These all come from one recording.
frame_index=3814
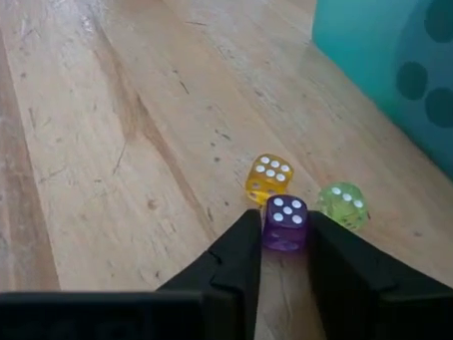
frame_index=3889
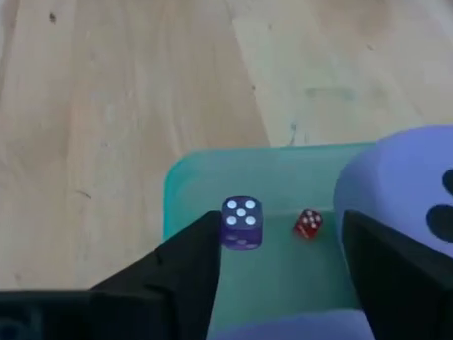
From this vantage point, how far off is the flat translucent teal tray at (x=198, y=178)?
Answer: Around 213 mm.
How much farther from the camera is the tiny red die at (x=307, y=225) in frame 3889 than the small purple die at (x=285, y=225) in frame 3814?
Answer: 109 mm.
